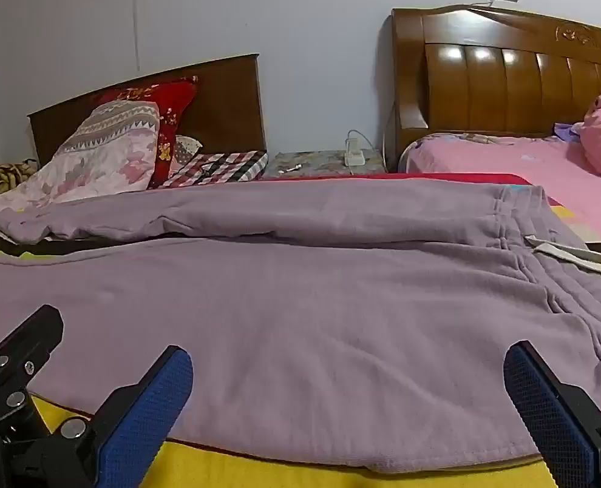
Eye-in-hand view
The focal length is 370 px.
Depth of the spot at 572,256 from the viewer in millimeters? No need to be exact.
297
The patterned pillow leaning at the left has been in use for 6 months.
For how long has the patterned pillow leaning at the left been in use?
6 months
Quick sanity check: the spot at pixel 277,43 more than 860 mm out from the camera? (Y/N)
Y
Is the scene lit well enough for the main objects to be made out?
Yes, the scene is lit well enough for the main objects to be seen clearly.
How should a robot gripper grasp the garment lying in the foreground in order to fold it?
It should pinch the fabric gently at an edge and lift it slowly to avoid bunching.
In this image, which is closer: the spot at pixel 539,176 or the spot at pixel 580,328?
spot at pixel 580,328
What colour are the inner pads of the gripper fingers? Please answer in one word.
Blue
Which is nearer in depth, the spot at pixel 137,107 or the spot at pixel 549,285?
spot at pixel 549,285
